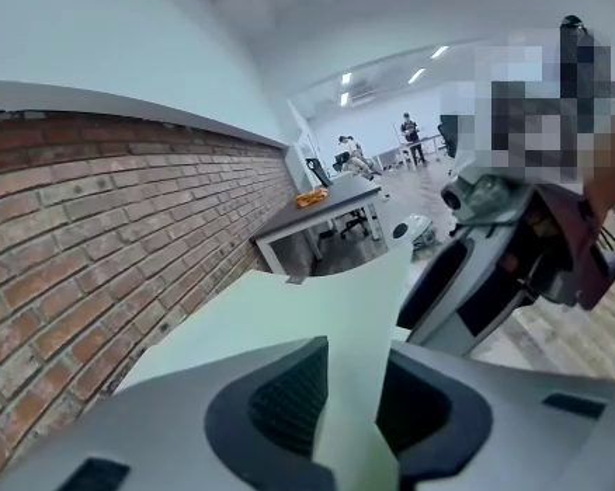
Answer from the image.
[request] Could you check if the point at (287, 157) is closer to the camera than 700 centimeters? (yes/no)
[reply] yes
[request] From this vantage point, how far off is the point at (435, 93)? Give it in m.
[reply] about 4.03 meters
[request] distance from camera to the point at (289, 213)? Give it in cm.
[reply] about 146 centimeters
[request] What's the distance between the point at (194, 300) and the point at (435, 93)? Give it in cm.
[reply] about 641 centimeters
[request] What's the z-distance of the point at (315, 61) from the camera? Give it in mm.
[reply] about 2296 millimeters
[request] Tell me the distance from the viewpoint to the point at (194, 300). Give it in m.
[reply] about 0.75 meters
